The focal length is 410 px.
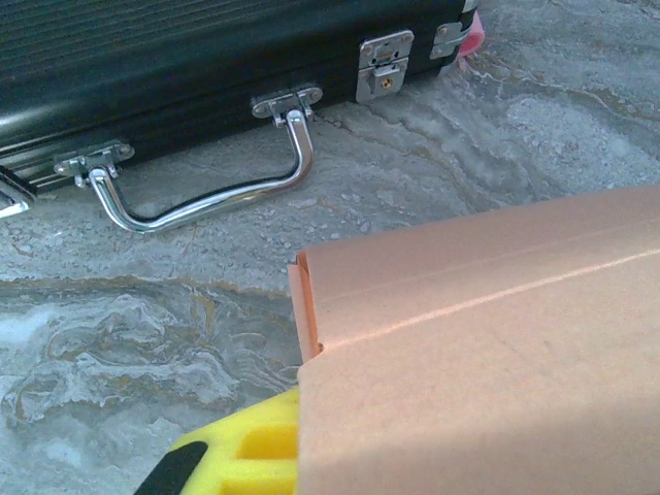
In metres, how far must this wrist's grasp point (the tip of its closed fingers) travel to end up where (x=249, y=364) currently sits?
0.104

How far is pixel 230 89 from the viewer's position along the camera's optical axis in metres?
0.181

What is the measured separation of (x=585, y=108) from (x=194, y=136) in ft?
0.726

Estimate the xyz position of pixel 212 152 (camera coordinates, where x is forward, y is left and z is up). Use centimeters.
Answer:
(22.2, 6.7, 5.3)

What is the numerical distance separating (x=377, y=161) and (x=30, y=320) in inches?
7.51

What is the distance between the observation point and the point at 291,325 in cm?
19.3

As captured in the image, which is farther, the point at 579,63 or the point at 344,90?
the point at 579,63

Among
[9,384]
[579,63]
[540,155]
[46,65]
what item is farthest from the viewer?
[579,63]

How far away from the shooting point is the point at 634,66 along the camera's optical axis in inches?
9.64

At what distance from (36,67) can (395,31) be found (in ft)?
0.500

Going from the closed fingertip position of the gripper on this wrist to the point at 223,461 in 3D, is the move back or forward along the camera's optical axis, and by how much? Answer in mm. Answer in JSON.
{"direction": "back", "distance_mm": 34}

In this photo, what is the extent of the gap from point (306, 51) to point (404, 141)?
7.5 centimetres

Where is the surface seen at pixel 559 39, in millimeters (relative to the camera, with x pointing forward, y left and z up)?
(251, -141, 131)

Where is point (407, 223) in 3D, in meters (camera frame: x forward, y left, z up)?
(0.209, -0.037, 0.013)

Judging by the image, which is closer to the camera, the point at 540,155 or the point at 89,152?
the point at 89,152

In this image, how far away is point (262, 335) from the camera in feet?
0.627

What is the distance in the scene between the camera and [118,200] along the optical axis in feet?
0.625

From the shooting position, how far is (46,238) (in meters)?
0.205

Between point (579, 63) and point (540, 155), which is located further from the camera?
point (579, 63)

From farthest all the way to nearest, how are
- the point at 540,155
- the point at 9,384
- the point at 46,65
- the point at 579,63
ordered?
the point at 579,63
the point at 540,155
the point at 9,384
the point at 46,65

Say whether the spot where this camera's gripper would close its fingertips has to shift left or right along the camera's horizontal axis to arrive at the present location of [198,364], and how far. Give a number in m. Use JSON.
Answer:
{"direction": "left", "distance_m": 0.064}

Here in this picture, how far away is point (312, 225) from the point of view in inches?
8.23

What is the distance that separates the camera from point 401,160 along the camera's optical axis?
0.222 m

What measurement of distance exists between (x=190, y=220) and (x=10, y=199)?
8.1 centimetres

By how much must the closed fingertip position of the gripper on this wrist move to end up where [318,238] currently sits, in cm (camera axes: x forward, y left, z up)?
(11.4, 1.0, 4.0)

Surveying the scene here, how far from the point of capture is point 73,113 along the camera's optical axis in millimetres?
164

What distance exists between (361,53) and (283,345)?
0.140 metres
